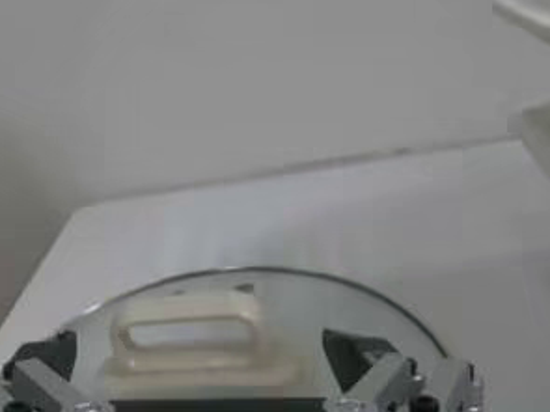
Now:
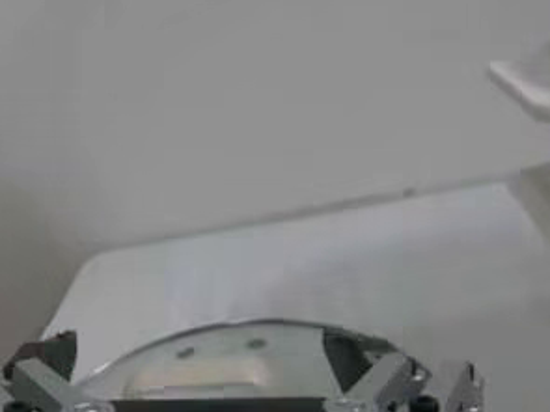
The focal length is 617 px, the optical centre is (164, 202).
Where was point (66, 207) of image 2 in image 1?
[56, 156]
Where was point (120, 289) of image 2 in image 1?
[109, 238]
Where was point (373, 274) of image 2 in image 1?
[365, 227]
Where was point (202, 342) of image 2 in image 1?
[191, 285]
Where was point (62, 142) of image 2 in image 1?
[54, 89]
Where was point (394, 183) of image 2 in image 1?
[388, 141]
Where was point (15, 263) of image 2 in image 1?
[4, 212]
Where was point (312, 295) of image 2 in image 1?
[302, 245]
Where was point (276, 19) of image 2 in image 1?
out of view
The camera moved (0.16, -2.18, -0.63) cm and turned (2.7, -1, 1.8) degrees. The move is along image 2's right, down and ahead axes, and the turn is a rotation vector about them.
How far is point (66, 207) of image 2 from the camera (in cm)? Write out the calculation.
Same point in image 1: (56, 156)
Lens distortion: small
Without the rotation = (56, 156) rotated by (-2.7, 1, -1.8) degrees = (66, 188)
Shift in y = 188 - 207 = -19 px
Pixels from centre = 188 - 202 = -14 px
Depth = (focal length * move down - pixels from centre * move ahead) / shift = (617 * (-2.18) - (-14) * (-0.63)) / (-19) = (-1345.06 - 8.82) / (-19) = -1353.88 / (-19) = 71.3 cm
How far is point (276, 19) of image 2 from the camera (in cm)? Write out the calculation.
Same point in image 1: out of view, so can't triangulate
Estimated depth ≈ 59.9 cm
